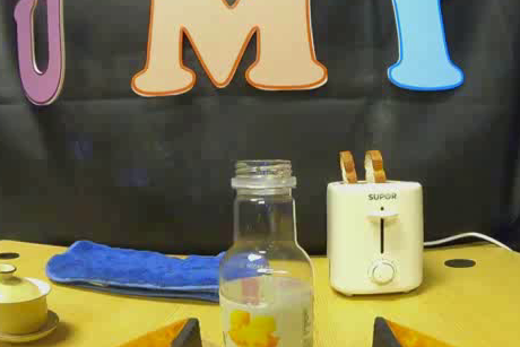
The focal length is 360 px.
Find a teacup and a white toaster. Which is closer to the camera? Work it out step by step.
Teacup: pixel (13, 304), depth ≈ 24.7 cm
White toaster: pixel (374, 234), depth ≈ 46.6 cm
Compare the depths: 24.7 < 46.6
Answer: teacup
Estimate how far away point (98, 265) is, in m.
0.482
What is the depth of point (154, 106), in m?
0.688
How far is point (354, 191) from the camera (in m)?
0.478
